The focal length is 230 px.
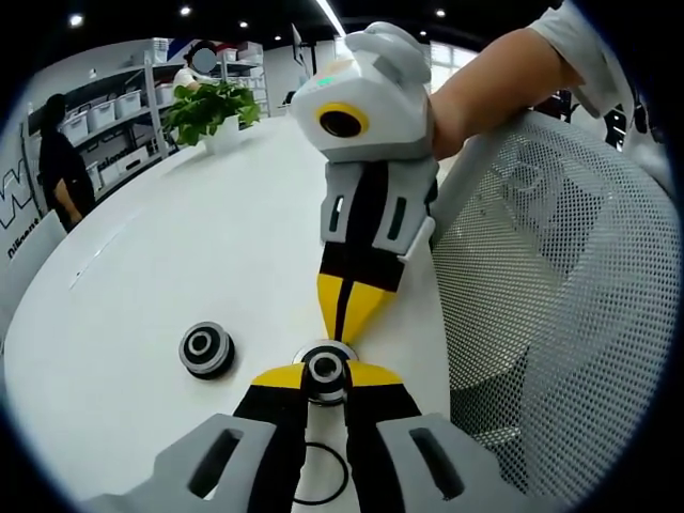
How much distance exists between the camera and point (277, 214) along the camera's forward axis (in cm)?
29.2

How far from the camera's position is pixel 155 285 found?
0.198 metres

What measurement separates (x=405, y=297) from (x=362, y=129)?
0.448 feet

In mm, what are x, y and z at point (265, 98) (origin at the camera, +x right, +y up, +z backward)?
(-1423, 3193, -3443)

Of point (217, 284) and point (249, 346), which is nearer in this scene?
point (249, 346)

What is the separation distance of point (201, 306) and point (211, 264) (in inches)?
2.28

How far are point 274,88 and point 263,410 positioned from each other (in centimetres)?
570.9

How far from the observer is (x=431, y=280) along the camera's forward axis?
0.198 meters

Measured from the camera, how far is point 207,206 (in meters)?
0.329

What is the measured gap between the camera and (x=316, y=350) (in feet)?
0.439

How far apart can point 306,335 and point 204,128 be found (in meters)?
0.772

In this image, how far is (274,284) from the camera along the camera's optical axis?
0.199 meters

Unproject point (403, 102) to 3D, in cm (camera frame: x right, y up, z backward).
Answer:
(2.9, 7.1, -8.0)

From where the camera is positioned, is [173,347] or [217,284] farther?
[217,284]

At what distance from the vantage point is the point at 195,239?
260 mm

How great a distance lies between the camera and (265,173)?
0.419 m

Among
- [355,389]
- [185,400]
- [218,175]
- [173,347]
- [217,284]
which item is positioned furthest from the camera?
[218,175]
